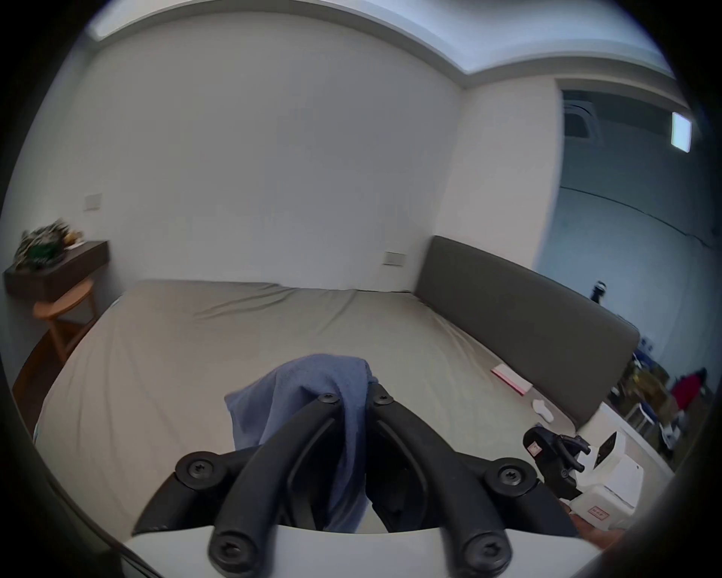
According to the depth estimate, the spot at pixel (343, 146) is 1.084 meters from the camera.
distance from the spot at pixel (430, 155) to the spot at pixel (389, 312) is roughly 1.168 meters
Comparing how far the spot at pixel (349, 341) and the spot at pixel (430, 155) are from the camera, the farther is the spot at pixel (430, 155).
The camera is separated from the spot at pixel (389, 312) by 1.304 meters.
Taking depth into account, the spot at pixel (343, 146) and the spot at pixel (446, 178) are 0.817 meters apart.
